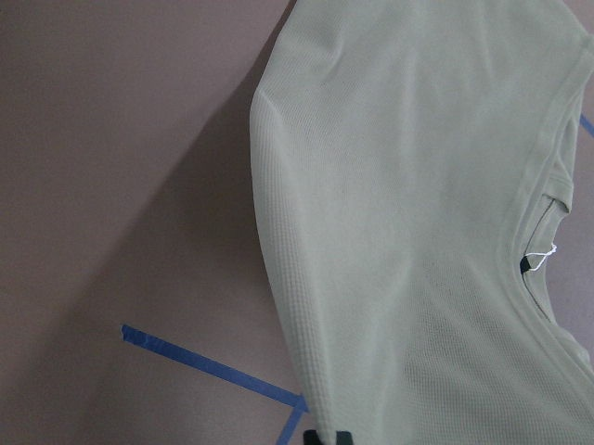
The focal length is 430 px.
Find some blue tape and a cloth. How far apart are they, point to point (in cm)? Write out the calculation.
Blue tape: at (136, 337), depth ≈ 30.6 cm
Cloth: at (413, 124), depth ≈ 38.8 cm
Difference across the image ≈ 27.7 cm
Depth difference = 38.8 - 30.6 = 8.2 cm
Distance = sqrt(difference across the image^2 + depth difference^2) = sqrt(27.7^2 + 8.2^2) = 28.9 cm
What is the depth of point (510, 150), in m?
0.435
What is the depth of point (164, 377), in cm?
31.6
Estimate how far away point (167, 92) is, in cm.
30.7
